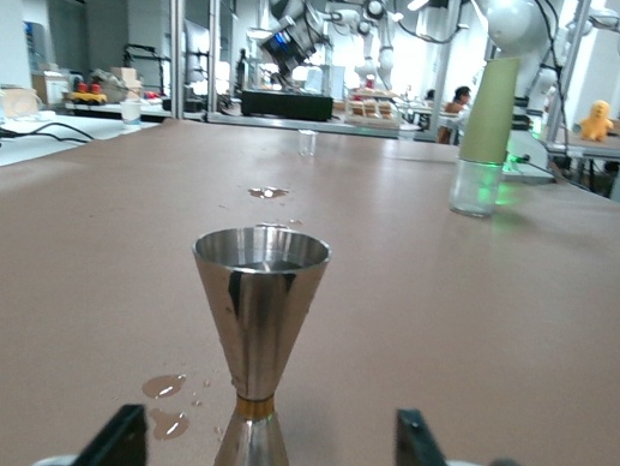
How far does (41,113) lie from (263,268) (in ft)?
6.07

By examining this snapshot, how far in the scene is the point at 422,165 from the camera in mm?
1261

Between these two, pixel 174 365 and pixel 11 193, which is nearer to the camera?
pixel 174 365

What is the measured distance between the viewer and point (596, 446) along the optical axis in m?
0.25

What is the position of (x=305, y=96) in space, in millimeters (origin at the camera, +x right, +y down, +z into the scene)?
(-26, -700, 2441)

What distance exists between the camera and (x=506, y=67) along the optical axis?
687mm

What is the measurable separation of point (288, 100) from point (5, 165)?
178.8cm

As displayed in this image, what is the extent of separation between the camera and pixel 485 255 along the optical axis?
0.56 metres

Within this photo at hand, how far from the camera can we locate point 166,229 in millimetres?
542

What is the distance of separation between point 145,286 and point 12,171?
533mm

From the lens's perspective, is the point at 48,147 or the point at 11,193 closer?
the point at 11,193

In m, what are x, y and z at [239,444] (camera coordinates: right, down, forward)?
(-0.029, 0.086, 0.184)

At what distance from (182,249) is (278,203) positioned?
250 millimetres

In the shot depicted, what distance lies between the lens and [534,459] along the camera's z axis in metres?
0.23

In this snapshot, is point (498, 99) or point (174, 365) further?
point (498, 99)

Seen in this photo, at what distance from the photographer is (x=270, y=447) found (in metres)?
0.19

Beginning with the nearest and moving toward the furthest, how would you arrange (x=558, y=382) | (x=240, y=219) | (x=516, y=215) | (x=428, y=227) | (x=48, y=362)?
(x=48, y=362)
(x=558, y=382)
(x=240, y=219)
(x=428, y=227)
(x=516, y=215)

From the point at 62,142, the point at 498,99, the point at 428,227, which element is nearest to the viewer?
the point at 428,227

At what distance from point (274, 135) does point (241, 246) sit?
1524mm

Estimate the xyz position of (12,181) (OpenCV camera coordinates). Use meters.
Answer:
(-0.450, -0.077, 0.693)

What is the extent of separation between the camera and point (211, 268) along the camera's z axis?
0.491 ft

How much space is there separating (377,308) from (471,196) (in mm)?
421

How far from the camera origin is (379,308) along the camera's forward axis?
39.2cm
